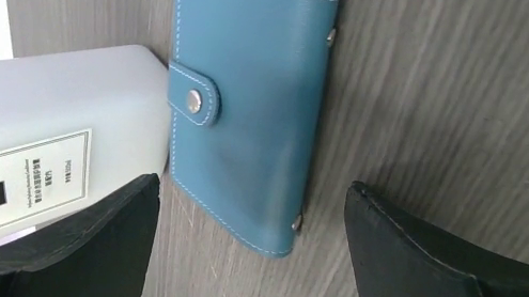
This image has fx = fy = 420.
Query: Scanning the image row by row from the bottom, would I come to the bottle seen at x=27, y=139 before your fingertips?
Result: No.
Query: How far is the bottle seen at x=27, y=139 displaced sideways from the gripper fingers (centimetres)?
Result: 8.9 cm to the left.
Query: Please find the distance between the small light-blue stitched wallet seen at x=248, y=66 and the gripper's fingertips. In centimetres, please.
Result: 4.3 cm.
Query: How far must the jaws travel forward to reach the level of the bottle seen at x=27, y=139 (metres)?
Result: 0.023 m.
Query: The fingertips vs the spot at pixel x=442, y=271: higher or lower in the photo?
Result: Higher.
